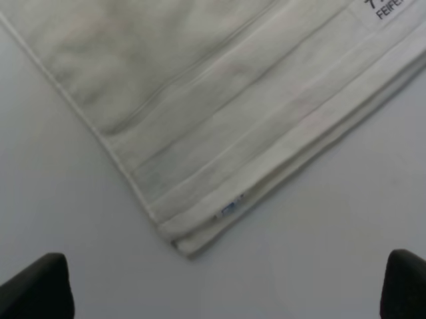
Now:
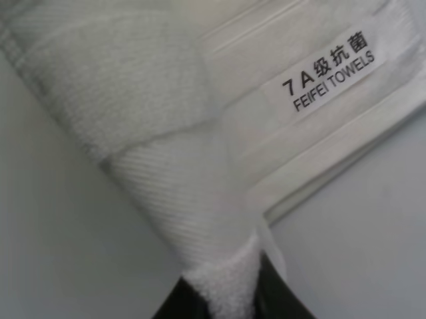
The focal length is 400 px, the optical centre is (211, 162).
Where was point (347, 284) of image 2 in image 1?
[360, 262]
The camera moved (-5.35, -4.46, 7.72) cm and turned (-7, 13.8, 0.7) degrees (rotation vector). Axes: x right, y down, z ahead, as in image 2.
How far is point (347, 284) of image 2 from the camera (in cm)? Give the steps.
Match in image 1: (360, 262)
Lens distortion: small
With the camera's turn undone = (360, 262) rotated by (7, -13.8, -0.7) degrees = (256, 206)
Parallax in x = 256 - 347 = -91 px
Pixels from centre = 256 - 211 = 45 px
Depth = (focal length * move right - pixels from centre * move ahead) / parallax = (400 * (-5.35) - 45 * 7.72) / (-91) = (-2140 - 347.4) / (-91) = -2487.4 / (-91) = 27.3 cm
